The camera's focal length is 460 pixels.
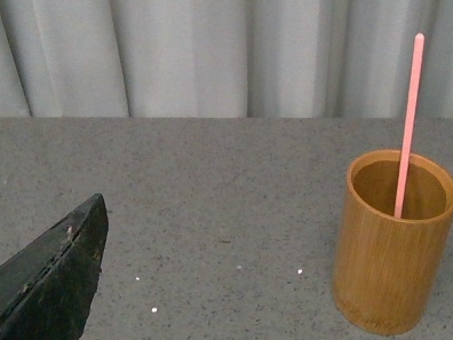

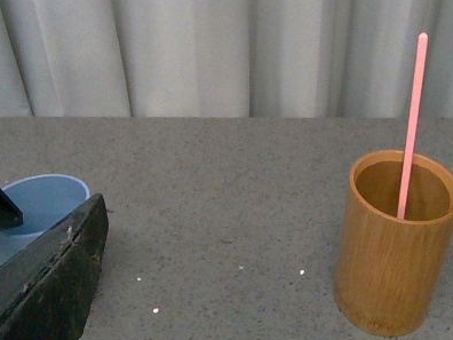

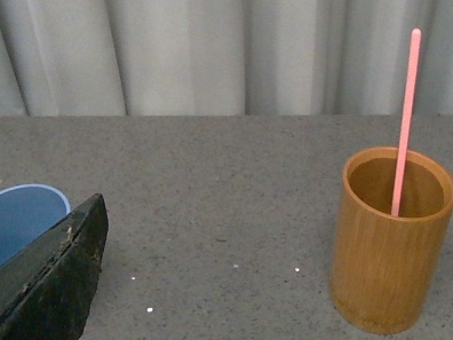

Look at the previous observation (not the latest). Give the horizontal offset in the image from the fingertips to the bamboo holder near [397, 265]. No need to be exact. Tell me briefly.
It comes to 98 mm to the right.
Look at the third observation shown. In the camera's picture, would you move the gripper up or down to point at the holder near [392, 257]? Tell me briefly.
Down from the camera's view.
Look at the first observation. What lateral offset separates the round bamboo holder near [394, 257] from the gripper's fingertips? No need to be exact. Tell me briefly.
Looks like 96 mm to the right.
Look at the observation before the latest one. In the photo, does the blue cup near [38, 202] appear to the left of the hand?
Yep
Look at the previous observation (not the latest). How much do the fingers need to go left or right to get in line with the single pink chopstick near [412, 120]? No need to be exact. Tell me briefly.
I'd say 120 mm to the right.
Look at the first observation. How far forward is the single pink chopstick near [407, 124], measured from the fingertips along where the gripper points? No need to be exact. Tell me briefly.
Approximately 230 mm.
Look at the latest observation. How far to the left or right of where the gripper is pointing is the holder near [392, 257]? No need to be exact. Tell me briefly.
Just about 93 mm to the right.
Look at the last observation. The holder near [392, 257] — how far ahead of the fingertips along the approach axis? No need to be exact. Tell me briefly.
147 mm more.
